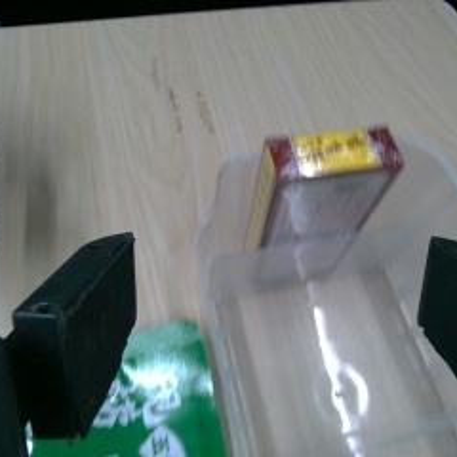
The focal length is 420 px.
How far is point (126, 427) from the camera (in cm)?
22.3
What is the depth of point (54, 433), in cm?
6.7
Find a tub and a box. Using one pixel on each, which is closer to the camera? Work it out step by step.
Tub: at (339, 379), depth ≈ 25.5 cm
Box: at (324, 195), depth ≈ 19.0 cm
Depths: 19.0 < 25.5
Answer: box
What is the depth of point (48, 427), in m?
0.067
